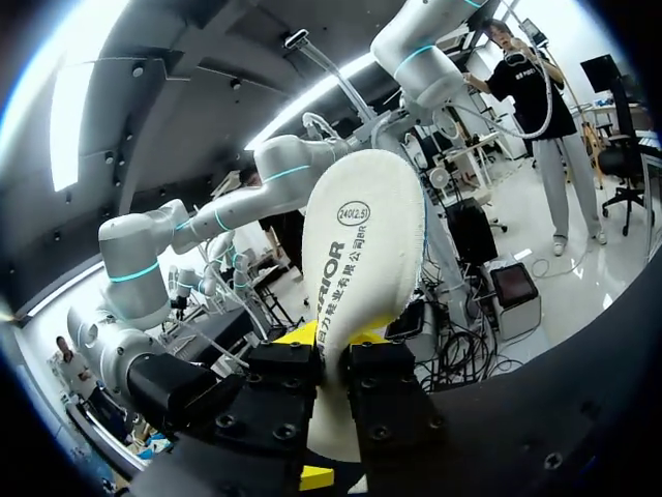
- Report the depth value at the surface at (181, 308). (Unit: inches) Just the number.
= 41.5
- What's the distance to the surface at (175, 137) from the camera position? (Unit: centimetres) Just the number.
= 241.0
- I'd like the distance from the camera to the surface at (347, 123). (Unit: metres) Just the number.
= 4.204
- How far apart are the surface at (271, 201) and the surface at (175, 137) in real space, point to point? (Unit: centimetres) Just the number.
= 335.5
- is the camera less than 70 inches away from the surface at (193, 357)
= yes
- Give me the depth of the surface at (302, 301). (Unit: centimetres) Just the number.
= 304.2
